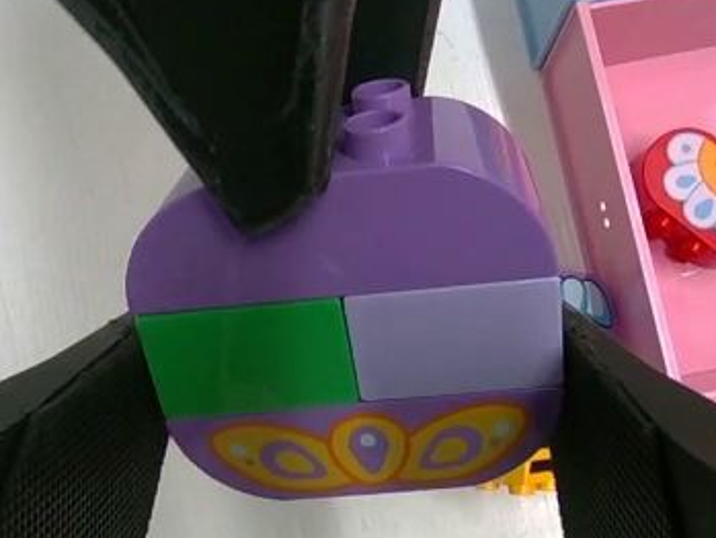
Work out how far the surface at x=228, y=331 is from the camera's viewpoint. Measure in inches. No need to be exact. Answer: approx. 5 inches
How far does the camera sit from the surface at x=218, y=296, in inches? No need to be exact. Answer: approx. 5 inches
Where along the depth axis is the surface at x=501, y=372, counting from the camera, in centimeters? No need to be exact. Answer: approx. 12 centimeters
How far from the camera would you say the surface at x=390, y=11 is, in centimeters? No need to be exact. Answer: approx. 13 centimeters
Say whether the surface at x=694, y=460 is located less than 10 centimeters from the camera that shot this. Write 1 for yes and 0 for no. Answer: 1
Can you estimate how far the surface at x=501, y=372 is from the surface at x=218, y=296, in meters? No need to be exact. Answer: approx. 0.04 meters
